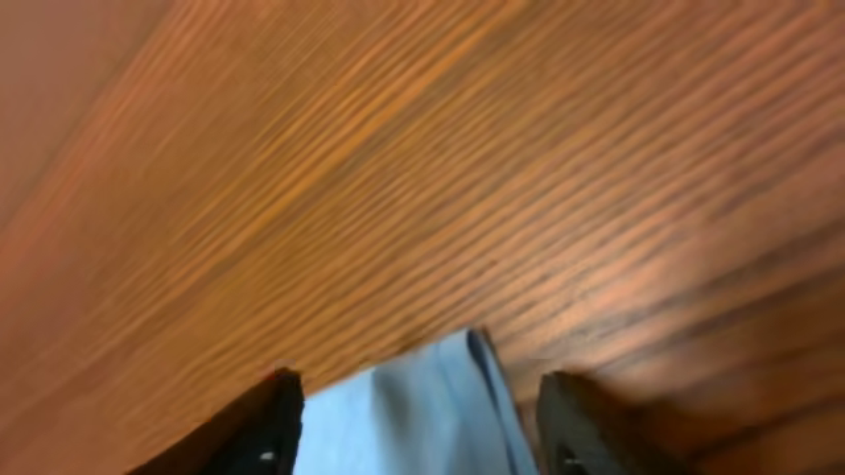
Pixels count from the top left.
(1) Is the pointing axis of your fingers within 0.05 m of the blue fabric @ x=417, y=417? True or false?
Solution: true
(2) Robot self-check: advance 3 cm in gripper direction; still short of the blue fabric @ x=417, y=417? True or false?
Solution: false
